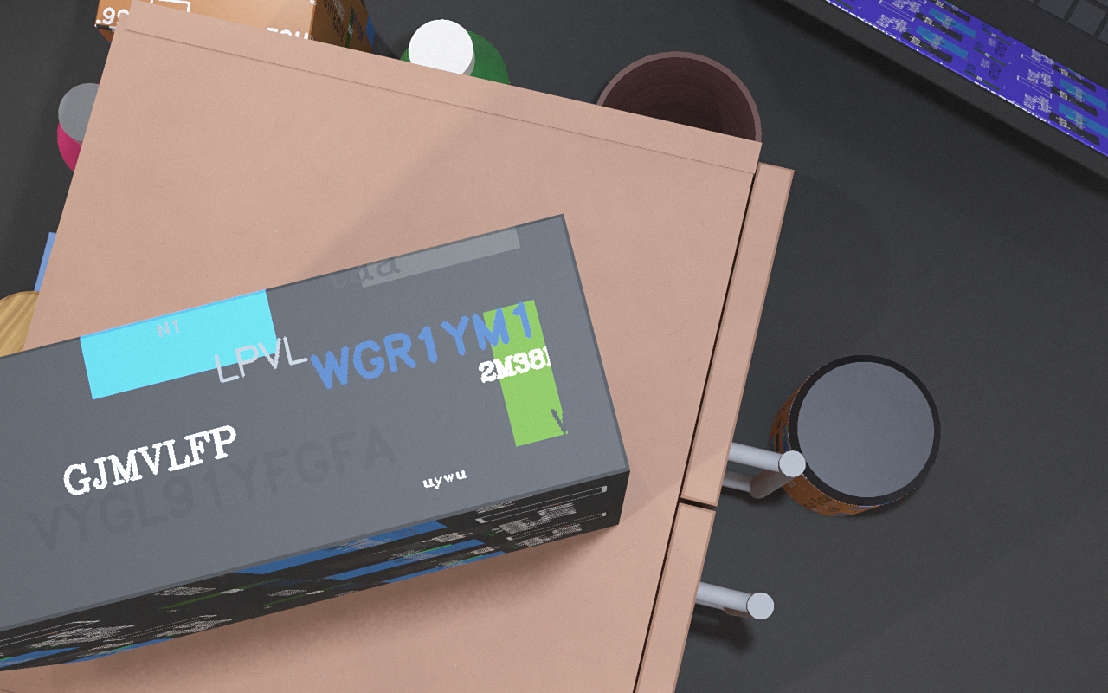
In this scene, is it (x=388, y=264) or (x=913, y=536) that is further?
(x=913, y=536)

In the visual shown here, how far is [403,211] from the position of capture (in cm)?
66.0

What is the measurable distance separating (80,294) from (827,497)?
374mm

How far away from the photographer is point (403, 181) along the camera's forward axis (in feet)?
2.171

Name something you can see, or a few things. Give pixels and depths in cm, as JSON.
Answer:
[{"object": "can", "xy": [858, 435], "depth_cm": 83.0}]

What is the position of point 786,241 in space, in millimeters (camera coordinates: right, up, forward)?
(130, 59, 956)

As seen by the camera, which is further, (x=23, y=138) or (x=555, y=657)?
(x=23, y=138)

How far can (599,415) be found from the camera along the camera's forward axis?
0.366 meters

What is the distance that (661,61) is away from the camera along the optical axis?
2.862 ft

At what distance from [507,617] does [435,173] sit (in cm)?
17.2

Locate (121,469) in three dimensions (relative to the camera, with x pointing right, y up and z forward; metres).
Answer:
(-0.093, -0.026, 0.367)

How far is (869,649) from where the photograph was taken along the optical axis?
3.028 ft

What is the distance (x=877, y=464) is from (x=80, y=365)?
528mm

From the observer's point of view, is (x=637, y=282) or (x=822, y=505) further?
(x=822, y=505)

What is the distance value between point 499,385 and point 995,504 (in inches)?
24.54

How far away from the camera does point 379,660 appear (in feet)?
2.086

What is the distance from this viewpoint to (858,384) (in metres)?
0.833

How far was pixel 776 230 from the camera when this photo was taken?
25.78 inches
